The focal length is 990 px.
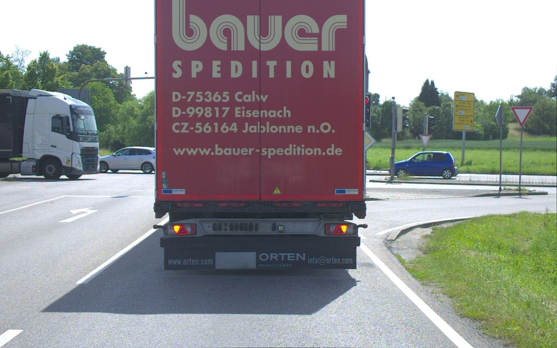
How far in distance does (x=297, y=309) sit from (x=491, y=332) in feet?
6.57

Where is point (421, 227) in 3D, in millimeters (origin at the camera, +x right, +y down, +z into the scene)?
(2863, 1123, 19598)

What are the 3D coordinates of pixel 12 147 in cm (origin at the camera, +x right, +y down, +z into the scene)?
(-1186, -101, 4462)

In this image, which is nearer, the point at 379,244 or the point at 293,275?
the point at 293,275

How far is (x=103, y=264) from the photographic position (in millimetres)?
13313

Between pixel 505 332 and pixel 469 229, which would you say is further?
pixel 469 229

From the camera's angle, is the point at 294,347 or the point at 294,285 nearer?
the point at 294,347

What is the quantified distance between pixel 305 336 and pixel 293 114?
4.19 m

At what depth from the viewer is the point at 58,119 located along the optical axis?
44374 mm

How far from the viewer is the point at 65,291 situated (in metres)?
10.9

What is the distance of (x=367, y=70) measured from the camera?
1185 cm

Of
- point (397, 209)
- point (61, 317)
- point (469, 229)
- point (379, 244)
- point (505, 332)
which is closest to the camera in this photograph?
point (505, 332)

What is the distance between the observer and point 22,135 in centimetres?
4472

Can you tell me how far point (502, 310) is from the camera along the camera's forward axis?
961cm

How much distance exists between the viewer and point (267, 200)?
469 inches

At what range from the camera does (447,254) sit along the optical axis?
49.8 feet

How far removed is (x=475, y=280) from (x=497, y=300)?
162cm

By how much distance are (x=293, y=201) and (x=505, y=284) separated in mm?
2645

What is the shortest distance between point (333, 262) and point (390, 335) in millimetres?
3597

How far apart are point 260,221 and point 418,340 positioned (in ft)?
19.9

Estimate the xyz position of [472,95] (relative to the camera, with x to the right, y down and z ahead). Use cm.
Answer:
(1264, -481, 6429)

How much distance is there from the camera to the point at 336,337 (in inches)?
327

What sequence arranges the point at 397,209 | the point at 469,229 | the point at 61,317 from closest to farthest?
the point at 61,317 → the point at 469,229 → the point at 397,209
